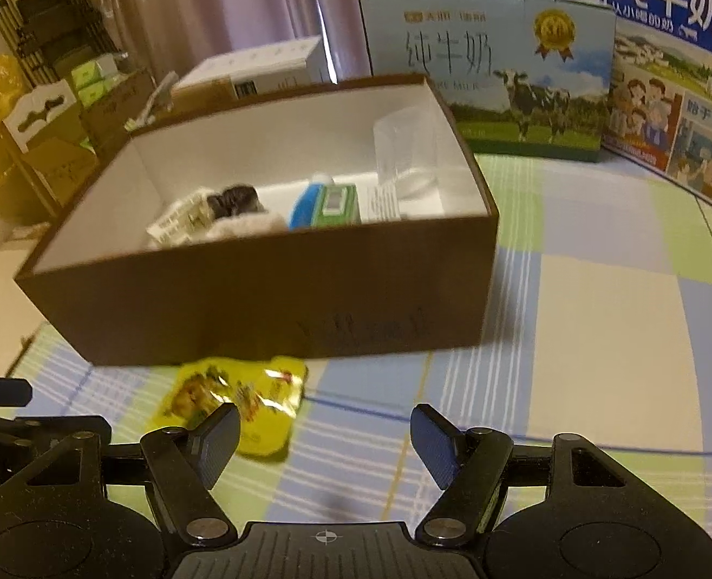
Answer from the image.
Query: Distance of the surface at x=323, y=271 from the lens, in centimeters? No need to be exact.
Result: 22 centimetres
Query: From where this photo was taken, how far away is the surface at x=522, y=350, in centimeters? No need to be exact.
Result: 27 centimetres
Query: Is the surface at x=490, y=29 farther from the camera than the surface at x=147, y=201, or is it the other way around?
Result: the surface at x=147, y=201
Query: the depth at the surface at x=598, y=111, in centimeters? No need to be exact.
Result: 37 centimetres
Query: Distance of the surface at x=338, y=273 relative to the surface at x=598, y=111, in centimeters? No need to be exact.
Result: 38 centimetres
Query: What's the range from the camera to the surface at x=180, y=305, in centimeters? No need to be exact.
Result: 25 centimetres
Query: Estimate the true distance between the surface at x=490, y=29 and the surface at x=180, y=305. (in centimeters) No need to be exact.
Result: 39 centimetres
